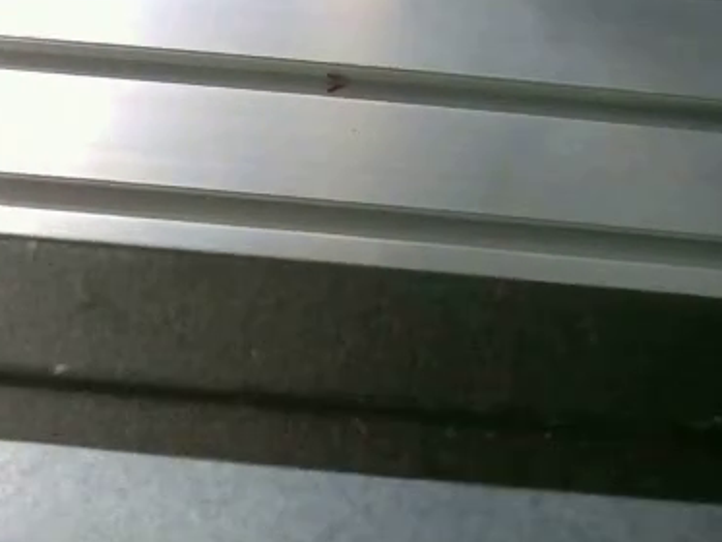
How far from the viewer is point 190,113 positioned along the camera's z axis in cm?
22.0

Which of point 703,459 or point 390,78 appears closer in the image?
point 703,459

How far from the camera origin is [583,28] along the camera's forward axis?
234 mm

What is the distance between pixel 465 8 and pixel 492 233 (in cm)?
6.6

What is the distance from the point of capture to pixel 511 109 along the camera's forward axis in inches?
9.12

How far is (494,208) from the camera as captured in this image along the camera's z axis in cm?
22.3

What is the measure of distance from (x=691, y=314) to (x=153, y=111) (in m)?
0.20

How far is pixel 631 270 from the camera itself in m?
0.23

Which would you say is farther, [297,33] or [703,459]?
[297,33]

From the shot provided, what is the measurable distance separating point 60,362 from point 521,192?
0.639ft

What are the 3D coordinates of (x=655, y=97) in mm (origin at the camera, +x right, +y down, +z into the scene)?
(85, -50, 233)

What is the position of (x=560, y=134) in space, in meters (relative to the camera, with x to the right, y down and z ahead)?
(0.057, -0.039, 0.229)

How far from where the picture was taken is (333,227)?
0.731 feet

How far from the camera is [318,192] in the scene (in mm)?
219

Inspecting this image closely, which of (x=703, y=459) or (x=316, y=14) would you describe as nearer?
(x=703, y=459)

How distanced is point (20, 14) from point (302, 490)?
0.22 meters

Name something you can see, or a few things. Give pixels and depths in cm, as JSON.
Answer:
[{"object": "case wall", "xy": [297, 136], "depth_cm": 22.2}]

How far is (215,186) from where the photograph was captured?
217mm
